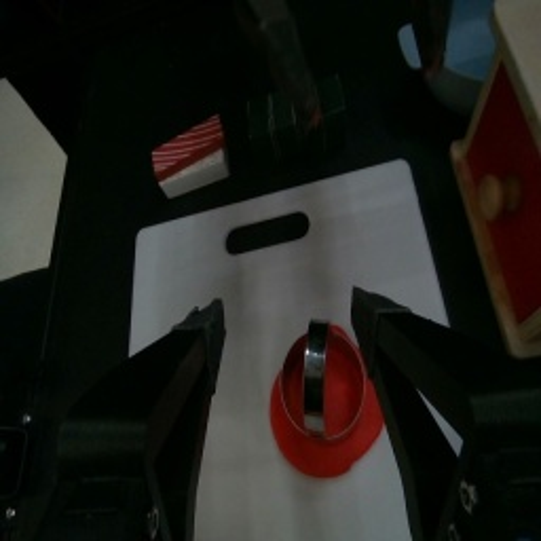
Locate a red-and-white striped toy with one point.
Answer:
(191, 148)

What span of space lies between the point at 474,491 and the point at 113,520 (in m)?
0.08

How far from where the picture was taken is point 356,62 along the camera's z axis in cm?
37.6

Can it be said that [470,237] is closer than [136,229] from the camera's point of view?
Yes

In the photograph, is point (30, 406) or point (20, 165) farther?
point (20, 165)

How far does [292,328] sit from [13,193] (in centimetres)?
186.0

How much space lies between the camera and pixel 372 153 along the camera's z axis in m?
0.33

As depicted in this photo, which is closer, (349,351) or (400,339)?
(400,339)

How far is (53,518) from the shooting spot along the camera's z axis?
0.07 m

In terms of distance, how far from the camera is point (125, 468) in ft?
0.23

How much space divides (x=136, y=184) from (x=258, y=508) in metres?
0.30

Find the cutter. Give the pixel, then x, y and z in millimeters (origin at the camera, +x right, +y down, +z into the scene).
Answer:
[320,372], at (32, 46, 201)

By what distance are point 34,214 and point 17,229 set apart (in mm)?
91

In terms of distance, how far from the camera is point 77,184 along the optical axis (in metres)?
0.42

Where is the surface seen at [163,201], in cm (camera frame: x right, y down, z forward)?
(-11.9, -5.9, 37.6)

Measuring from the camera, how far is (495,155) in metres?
0.24

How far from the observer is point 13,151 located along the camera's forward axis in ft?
5.65

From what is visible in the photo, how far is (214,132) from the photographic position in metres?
0.35

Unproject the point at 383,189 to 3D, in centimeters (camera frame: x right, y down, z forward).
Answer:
(11.0, -5.9, 31.4)
